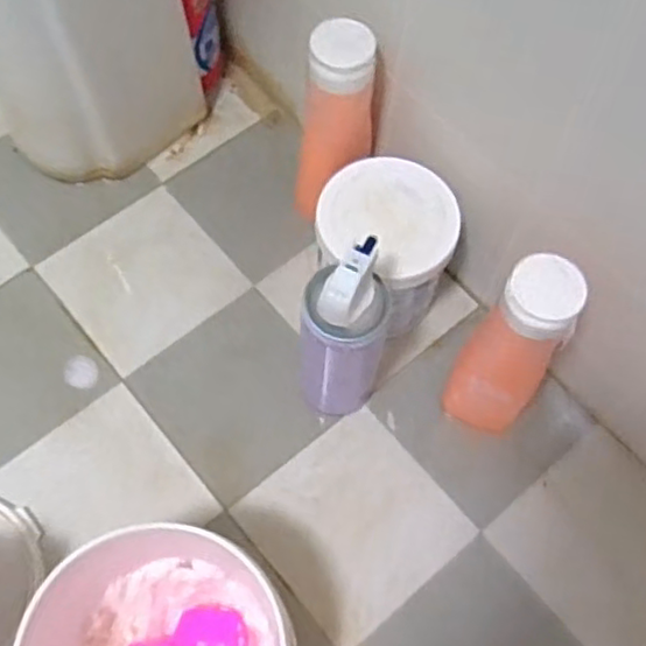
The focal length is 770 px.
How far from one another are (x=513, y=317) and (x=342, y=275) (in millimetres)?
115

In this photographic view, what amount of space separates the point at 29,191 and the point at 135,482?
323 mm

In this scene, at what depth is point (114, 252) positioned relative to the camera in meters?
0.756

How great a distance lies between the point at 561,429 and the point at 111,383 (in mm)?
405

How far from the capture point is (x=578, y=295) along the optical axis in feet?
1.627

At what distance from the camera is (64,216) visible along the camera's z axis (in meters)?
0.775

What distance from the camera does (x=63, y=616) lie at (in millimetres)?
494

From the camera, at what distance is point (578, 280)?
499 millimetres

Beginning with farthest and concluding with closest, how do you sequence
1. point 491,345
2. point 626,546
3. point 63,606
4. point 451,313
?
point 451,313 > point 626,546 > point 491,345 > point 63,606

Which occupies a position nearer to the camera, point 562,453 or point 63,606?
point 63,606

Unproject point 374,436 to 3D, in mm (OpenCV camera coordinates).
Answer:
(46, 100, 676)

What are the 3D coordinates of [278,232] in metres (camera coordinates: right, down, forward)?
(-0.050, -0.100, 0.864)

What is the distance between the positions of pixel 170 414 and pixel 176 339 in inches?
2.77

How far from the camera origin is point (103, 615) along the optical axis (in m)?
0.568

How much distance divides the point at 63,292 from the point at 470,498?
16.55 inches

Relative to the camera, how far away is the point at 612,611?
2.042ft

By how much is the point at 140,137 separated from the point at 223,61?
153mm

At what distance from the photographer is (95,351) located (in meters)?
0.702

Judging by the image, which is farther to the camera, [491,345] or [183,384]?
[183,384]

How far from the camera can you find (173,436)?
2.245ft

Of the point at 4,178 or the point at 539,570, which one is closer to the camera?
the point at 539,570

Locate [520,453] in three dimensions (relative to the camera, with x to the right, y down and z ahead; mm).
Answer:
(175, 115, 678)

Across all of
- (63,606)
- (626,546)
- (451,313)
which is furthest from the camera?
(451,313)
